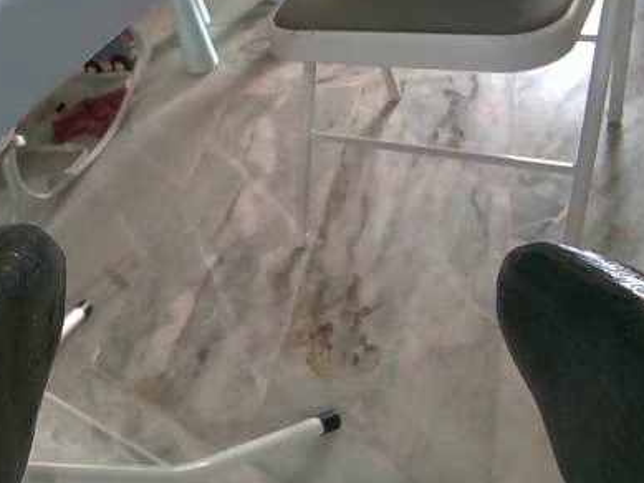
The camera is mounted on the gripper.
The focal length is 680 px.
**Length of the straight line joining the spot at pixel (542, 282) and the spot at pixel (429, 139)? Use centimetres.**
119.6 cm.

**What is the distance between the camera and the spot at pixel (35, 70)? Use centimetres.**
25.5 cm.

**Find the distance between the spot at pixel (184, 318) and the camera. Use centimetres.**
107.6 cm.

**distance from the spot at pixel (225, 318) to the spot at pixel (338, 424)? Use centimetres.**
26.1 cm.

